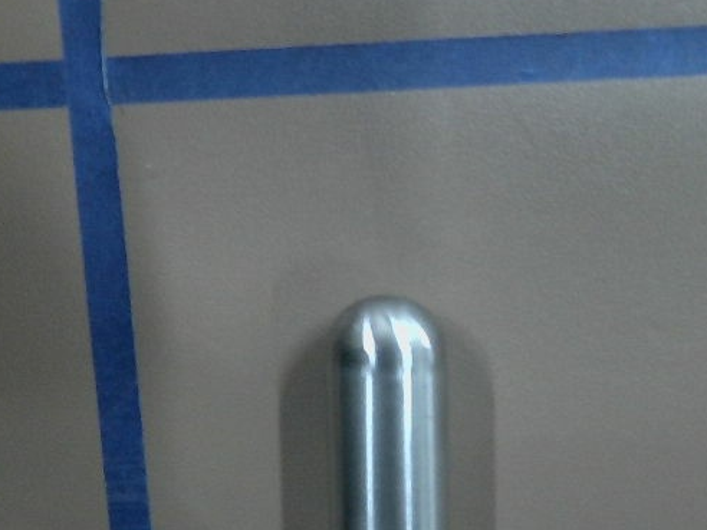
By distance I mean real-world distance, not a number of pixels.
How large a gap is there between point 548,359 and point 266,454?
6.6cm

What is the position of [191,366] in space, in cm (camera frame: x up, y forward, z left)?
(-2.3, 14.8, 3.6)

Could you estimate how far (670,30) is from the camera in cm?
13.8

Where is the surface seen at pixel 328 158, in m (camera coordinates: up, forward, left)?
(0.023, 0.142, 0.005)

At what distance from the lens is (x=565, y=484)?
14.9cm

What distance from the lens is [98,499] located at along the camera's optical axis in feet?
0.499

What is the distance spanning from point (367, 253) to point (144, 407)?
0.061 meters

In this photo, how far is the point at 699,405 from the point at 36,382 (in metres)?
0.147

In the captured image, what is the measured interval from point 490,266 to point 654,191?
37 millimetres

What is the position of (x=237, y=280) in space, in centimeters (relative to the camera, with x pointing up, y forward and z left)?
(-0.3, 14.6, 2.5)

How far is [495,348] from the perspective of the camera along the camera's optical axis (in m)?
0.146

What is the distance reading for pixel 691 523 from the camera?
5.88 inches

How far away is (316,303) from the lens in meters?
0.146

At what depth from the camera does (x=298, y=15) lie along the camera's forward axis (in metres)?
0.139

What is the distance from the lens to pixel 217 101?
0.465 ft

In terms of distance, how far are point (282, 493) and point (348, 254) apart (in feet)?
0.186

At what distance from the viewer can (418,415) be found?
0.449 feet

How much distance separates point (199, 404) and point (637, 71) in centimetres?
11.8
